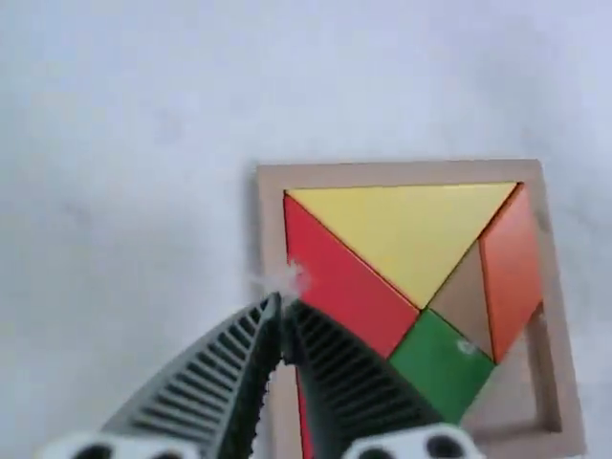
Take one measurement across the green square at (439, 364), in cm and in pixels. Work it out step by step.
Actual size ≈ 3.3 cm
Opposite edges: (405, 337), (476, 394)
Size in the image = √((476 − 405)² + (394 − 337)²) = 91 px
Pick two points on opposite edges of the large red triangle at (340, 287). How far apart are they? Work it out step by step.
Actual size ≈ 5.4 cm
Opposite edges: (287, 240), (400, 340)
Size in the image = √((400 − 287)² + (340 − 240)²) = 151 px
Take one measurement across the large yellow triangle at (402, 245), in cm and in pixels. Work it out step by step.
Actual size ≈ 4.1 cm
Opposite edges: (401, 185), (404, 294)
Size in the image = √((404 − 401)² + (294 − 185)²) = 109 px
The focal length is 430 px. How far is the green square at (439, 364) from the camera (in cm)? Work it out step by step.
Depth = focal length × actual size ÷ size in the image = 430 × 3.3 ÷ 91 = 15.6 cm
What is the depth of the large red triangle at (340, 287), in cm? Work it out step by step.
Depth = focal length × actual size ÷ size in the image = 430 × 5.4 ÷ 151 = 15.4 cm
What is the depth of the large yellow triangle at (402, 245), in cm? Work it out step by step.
Depth = focal length × actual size ÷ size in the image = 430 × 4.1 ÷ 109 = 16.2 cm
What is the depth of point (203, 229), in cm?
16.0
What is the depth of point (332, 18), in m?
0.181
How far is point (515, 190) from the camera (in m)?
0.171
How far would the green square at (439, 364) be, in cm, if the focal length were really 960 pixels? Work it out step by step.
Depth = focal length × actual size ÷ size in the image = 960 × 3.3 ÷ 91 = 34.8 cm
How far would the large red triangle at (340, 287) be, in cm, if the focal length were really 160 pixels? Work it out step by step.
Depth = focal length × actual size ÷ size in the image = 160 × 5.4 ÷ 151 = 5.7 cm
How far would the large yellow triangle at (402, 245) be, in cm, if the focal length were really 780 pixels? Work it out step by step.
Depth = focal length × actual size ÷ size in the image = 780 × 4.1 ÷ 109 = 29.3 cm
